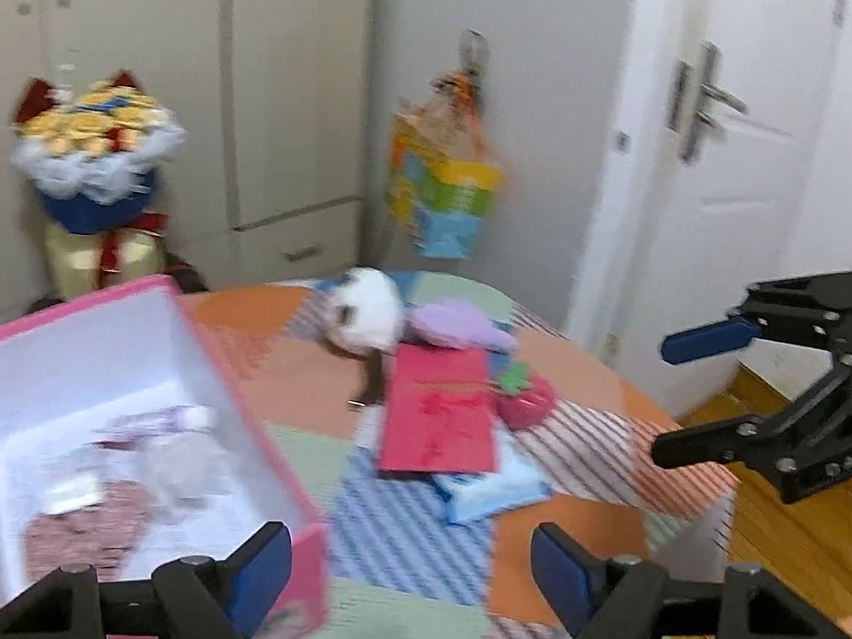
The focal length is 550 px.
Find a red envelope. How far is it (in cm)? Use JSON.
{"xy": [439, 411], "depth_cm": 45.8}
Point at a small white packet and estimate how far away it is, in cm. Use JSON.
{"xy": [69, 494], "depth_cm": 31.5}
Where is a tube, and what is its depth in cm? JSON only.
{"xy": [164, 417], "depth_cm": 38.4}
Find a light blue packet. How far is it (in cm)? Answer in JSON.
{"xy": [492, 496], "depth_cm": 39.7}
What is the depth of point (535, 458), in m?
0.455
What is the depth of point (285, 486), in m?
0.279
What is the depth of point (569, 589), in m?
0.110
